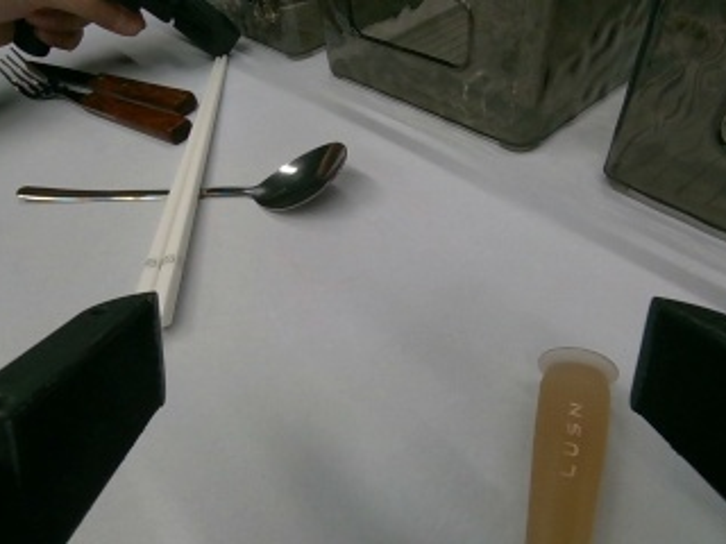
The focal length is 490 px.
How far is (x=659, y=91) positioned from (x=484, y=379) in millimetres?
117

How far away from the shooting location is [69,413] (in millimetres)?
62

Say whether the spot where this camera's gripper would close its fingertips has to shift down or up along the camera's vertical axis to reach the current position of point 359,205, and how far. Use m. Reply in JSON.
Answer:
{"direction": "up", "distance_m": 0.036}

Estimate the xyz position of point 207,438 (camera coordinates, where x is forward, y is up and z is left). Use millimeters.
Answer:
(151, -52, 48)

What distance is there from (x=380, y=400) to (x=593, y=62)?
18.2cm

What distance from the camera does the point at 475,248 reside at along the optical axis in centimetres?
19.2

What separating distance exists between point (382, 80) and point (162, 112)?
12.9 cm

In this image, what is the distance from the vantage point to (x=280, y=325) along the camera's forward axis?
0.178 metres

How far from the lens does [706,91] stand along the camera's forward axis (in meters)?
0.161

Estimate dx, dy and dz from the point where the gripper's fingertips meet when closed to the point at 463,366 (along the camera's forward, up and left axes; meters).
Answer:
(0.045, -0.023, -0.027)

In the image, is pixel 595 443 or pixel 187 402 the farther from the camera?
pixel 187 402

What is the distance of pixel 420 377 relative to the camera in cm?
15.6

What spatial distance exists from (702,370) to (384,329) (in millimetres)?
103

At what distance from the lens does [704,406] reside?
0.078 meters

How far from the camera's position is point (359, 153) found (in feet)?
0.806

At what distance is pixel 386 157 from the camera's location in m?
0.240

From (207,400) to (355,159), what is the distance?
0.445ft

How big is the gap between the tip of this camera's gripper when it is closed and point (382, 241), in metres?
0.090

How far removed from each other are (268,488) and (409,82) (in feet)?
0.677

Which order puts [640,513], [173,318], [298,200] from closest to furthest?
[640,513] → [173,318] → [298,200]

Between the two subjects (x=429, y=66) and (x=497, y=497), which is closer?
(x=497, y=497)

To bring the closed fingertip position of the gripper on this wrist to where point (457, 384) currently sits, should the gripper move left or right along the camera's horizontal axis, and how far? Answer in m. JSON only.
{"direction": "right", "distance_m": 0.024}

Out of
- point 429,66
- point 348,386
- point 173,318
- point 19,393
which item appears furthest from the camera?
point 429,66

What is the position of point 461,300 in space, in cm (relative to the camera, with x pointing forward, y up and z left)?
(17.5, -1.0, -3.5)

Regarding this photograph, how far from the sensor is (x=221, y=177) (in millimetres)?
248

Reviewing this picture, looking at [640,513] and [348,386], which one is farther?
[348,386]

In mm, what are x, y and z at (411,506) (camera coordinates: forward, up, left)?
(130, -62, -13)
